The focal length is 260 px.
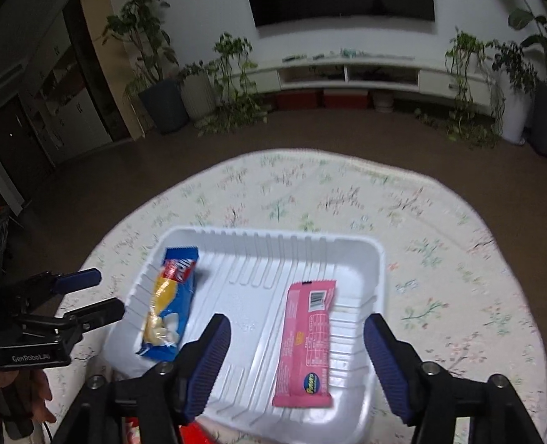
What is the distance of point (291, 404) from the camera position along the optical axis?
0.161 meters

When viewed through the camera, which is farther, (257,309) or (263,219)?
(263,219)

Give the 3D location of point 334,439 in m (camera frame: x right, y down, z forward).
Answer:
(0.039, 0.147, 0.124)

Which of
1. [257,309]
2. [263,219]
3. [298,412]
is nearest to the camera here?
[298,412]

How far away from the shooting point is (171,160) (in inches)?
74.41

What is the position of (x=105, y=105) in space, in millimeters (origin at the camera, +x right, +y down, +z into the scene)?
(-2043, -1469, 2362)

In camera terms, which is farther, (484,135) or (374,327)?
(484,135)

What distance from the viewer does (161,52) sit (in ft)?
6.175

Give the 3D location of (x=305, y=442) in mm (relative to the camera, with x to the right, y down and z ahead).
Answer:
(18, 146, 123)

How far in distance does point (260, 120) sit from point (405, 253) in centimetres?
202.2

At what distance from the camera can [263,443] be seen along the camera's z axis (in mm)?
147

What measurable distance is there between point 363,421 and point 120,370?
0.744 ft

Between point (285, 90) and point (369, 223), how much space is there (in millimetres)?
1937

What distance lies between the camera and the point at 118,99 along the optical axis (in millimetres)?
2175

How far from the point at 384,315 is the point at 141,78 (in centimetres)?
277.4

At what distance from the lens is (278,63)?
1700 mm

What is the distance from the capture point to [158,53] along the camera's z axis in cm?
188.4

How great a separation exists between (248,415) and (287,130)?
1824 mm

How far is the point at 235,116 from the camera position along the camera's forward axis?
200.2cm

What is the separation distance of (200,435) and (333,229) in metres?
0.253

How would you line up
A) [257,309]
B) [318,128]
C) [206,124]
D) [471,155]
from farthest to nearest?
[206,124] → [318,128] → [471,155] → [257,309]

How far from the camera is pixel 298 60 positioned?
1686 mm

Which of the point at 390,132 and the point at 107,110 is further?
the point at 107,110
